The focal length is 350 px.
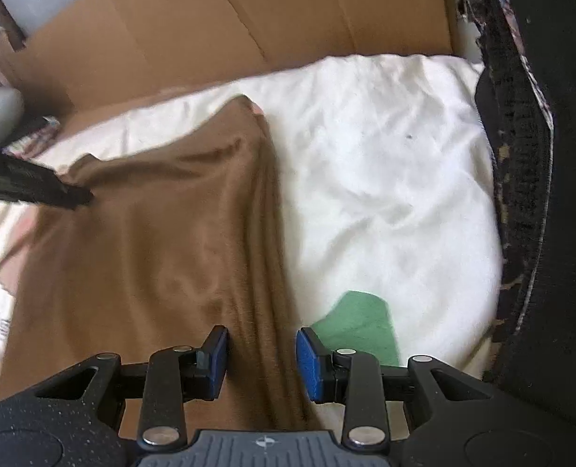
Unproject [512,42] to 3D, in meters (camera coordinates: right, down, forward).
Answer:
(0.095, -0.081, 0.108)

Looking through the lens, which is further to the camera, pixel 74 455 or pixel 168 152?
pixel 168 152

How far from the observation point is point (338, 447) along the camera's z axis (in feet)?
0.169

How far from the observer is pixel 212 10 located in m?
0.349

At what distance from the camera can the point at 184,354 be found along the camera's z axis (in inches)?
3.39

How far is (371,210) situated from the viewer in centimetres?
21.0

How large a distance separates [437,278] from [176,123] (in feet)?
1.044

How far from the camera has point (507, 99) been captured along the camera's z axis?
13.3 cm

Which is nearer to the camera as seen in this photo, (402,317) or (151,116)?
(402,317)

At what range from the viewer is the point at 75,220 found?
280 millimetres

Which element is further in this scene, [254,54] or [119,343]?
[254,54]

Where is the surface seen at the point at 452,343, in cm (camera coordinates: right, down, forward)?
(7.6, 4.9, 14.3)

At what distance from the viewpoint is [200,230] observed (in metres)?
0.226

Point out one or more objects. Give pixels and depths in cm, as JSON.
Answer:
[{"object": "white printed bed sheet", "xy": [375, 177], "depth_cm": 22.7}, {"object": "soft brown cloth garment", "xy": [158, 238], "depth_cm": 23.1}]

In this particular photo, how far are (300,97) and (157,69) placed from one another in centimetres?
29.5

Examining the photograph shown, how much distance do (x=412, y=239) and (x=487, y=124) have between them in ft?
0.328

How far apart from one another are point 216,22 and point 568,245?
16.51 inches

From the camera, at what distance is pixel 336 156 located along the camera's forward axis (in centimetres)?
25.0
